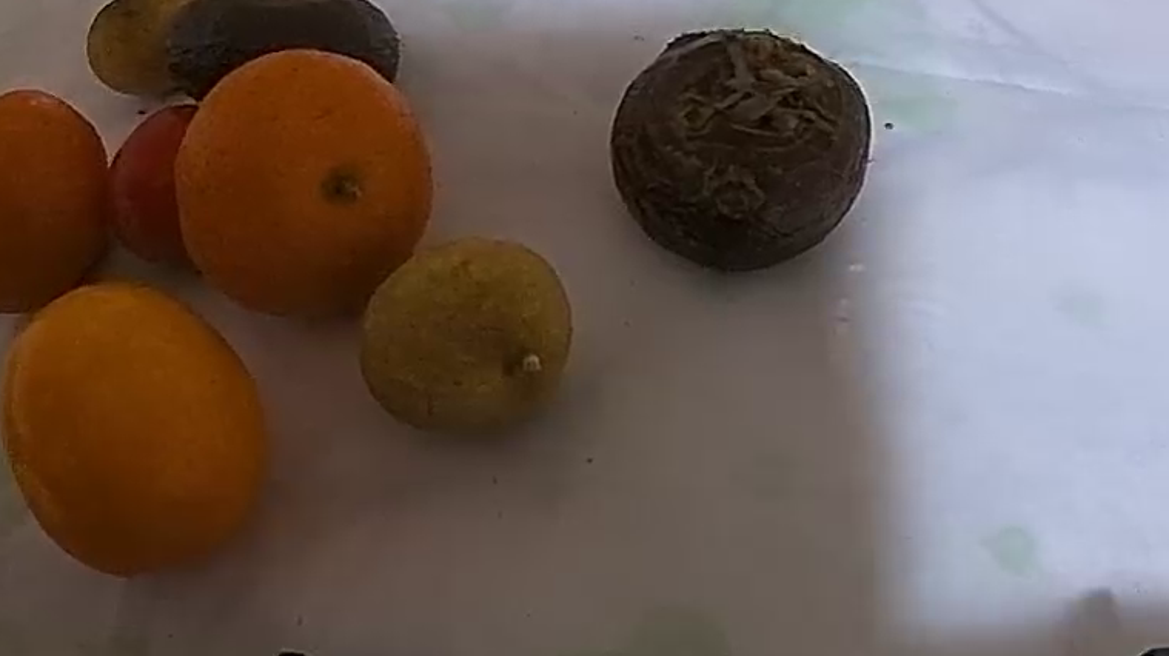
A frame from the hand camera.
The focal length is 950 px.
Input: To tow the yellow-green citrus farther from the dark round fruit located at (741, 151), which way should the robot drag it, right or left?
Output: left
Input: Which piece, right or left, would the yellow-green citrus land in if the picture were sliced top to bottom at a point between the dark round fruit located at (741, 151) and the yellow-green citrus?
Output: left
